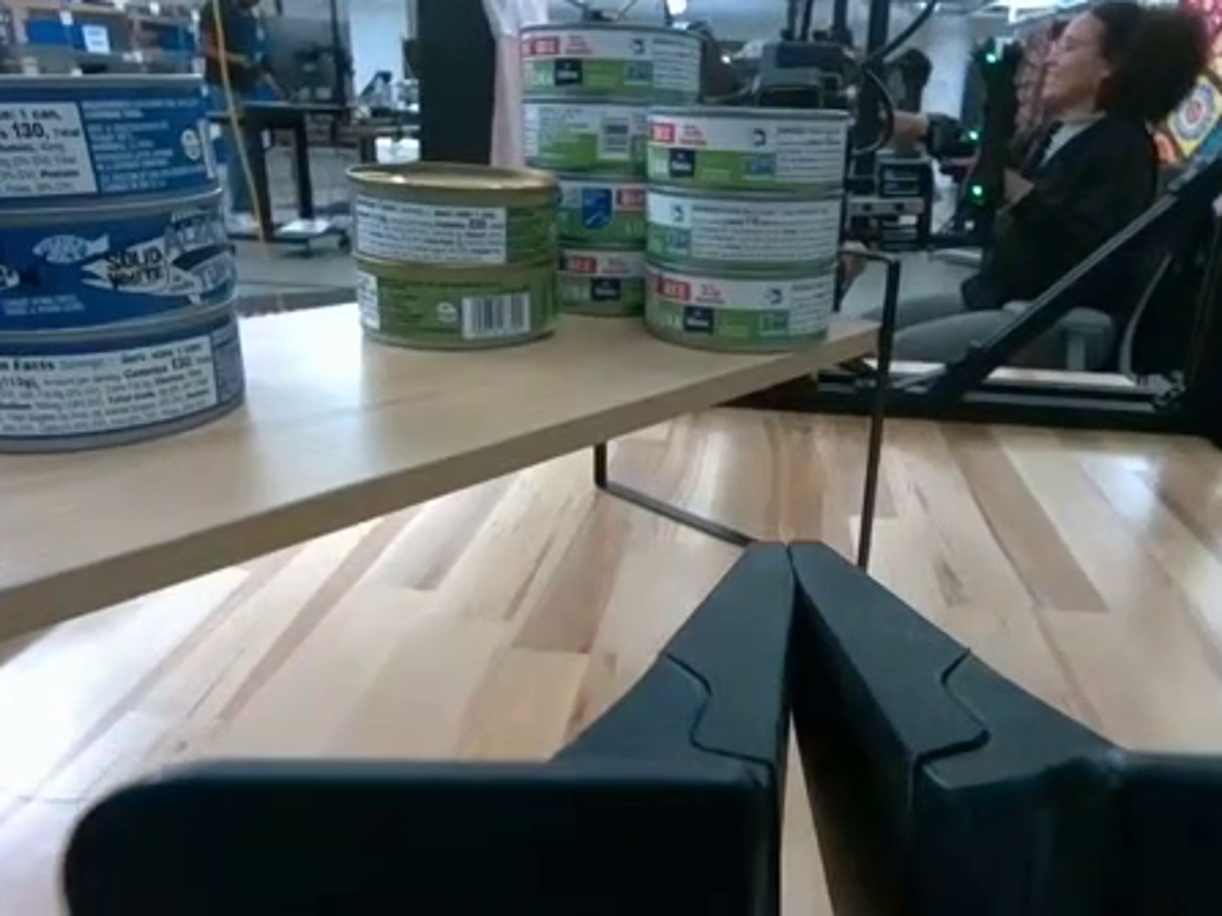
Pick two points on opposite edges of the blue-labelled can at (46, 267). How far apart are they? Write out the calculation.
Physical size ≈ 3.0 cm
Opposite edges: (44, 208), (48, 326)
Size in pixels = √((48 − 44)² + (326 − 208)²) = 118 px
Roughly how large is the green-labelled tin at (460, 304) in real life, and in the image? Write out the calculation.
Physical size ≈ 7.7 cm
Opposite edges: (358, 303), (555, 305)
Size in pixels = √((555 − 358)² + (305 − 303)²) = 197 px
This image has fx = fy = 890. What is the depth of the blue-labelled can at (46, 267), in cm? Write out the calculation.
Distance from the camera = focal length × physical size ÷ size in pixels = 890 × 3.0 ÷ 118 = 22.6 cm
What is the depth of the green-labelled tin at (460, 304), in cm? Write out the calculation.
Distance from the camera = focal length × physical size ÷ size in pixels = 890 × 7.7 ÷ 197 = 34.8 cm
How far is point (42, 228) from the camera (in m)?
0.220
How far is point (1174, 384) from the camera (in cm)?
77.3
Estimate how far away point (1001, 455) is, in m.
0.686
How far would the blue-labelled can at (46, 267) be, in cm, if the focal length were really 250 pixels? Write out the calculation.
Distance from the camera = focal length × physical size ÷ size in pixels = 250 × 3.0 ÷ 118 = 6.4 cm
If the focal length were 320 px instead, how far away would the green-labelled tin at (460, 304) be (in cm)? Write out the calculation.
Distance from the camera = focal length × physical size ÷ size in pixels = 320 × 7.7 ÷ 197 = 12.5 cm
